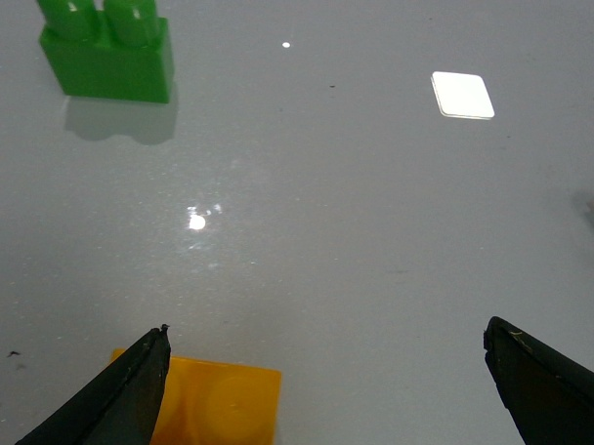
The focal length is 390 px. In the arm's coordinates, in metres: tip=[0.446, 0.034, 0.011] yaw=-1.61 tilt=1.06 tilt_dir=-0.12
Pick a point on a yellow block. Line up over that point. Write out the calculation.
Yellow block: at (218, 410)
Going straight down, the gripper lands at: (266, 385)
Gap right in the image ≈ -0.022 m
Gap up in the image ≈ -0.019 m
Image right, in the arm's axes = (cos(yaw), sin(yaw)) = (cos(-1.61), sin(-1.61)) = (-0.039, -0.999)
Image up, in the arm's axes = (-sin(yaw), cos(yaw)) = (0.999, -0.039)
Move = gap right * image right + gap up * image up = -0.022 * (-0.039, -0.999) + (-0.019) * (0.999, -0.039) = (-0.018, 0.023) m
New position = tip + move = (0.446, 0.034) + (-0.018, 0.023) = (0.428, 0.057) m
Length of the move = sqrt((-0.018)^2 + 0.023^2) = 0.029 m
Already lined up (within 0.02 m)? 0.029 >= 0.02, so no
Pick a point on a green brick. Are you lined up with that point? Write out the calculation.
Green brick: at (110, 54)
Going straight down, the gripper lands at: (266, 385)
Gap right in the image ≈ -0.096 m
Gap up in the image ≈ 0.159 m
Image right, in the arm's axes = (cos(yaw), sin(yaw)) = (cos(-1.61), sin(-1.61)) = (-0.039, -0.999)
Image up, in the arm's axes = (-sin(yaw), cos(yaw)) = (0.999, -0.039)
Move = gap right * image right + gap up * image up = -0.096 * (-0.039, -0.999) + 0.159 * (0.999, -0.039) = (0.163, 0.090) m
New position = tip + move = (0.446, 0.034) + (0.163, 0.090) = (0.609, 0.124) m
Length of the move = sqrt(0.163^2 + 0.090^2) = 0.186 m
Lined up (within 0.02 m)? 0.186 >= 0.02, so no
